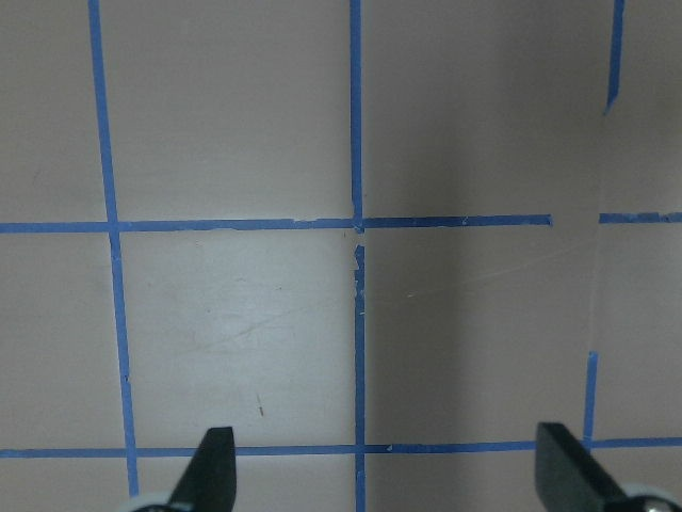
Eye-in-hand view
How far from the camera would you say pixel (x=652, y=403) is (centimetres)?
51.6 cm
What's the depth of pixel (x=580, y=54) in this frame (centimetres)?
46.1 cm
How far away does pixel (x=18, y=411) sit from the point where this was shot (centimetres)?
51.0 cm
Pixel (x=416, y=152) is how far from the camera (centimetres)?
47.4 cm
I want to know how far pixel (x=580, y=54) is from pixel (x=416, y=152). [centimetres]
17.6 cm
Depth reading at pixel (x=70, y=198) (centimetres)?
47.7 cm
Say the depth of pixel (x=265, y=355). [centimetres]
50.4 cm
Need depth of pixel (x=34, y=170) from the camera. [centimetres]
47.2 cm
